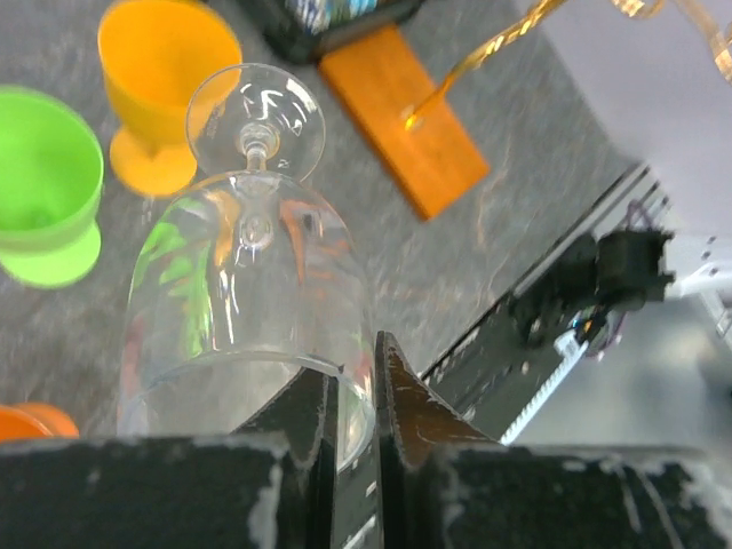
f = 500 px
Operator: Give me the range from the camera to point (185, 22). Use cm. Return JSON.
Robot: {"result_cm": 33.4}
Operator: Estimate how far point (556, 41) lies from point (38, 134) in the physical scene. Use cm. Return JSON.
Robot: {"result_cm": 72.7}
Operator: Compared with point (556, 41), is point (381, 157) closer to the camera? Return JSON.
Robot: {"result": true}
Operator: Which one is closer up, point (587, 143) or point (292, 431)? Return JSON.
Robot: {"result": "point (292, 431)"}
Operator: Find the distance between point (515, 154) and the camera. Use cm. Return JSON.
Robot: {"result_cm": 66.6}
Operator: I need the actual distance from point (515, 154) to point (292, 431), not the on-screen one. Use cm. Return JSON.
Robot: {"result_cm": 65.6}
Operator: Straight-line distance, point (185, 22) to point (587, 143)? Use cm. Return JSON.
Robot: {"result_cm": 61.4}
